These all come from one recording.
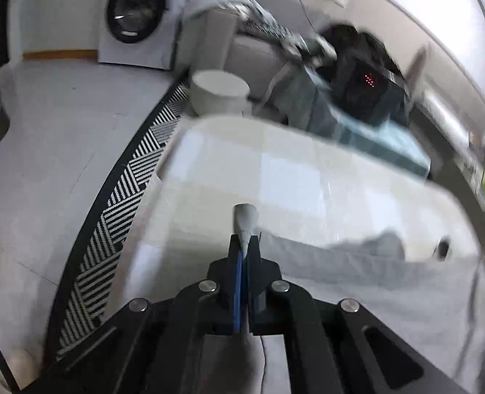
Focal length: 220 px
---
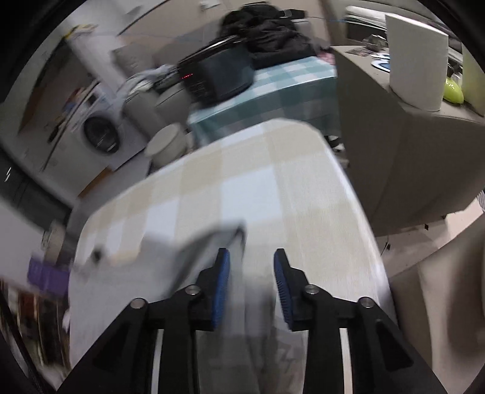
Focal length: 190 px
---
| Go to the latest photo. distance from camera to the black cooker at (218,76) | 20.7 inches |
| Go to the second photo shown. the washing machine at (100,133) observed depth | 51.0 inches |
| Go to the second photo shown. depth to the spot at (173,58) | 47.7 inches |
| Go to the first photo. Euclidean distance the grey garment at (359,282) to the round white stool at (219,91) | 38.4 inches |
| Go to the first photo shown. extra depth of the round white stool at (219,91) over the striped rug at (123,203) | 10.1 inches |
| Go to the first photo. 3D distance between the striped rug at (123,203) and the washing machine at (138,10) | 52.6 inches |
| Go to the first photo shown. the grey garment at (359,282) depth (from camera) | 7.0 inches |
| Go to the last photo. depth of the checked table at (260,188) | 9.1 inches |
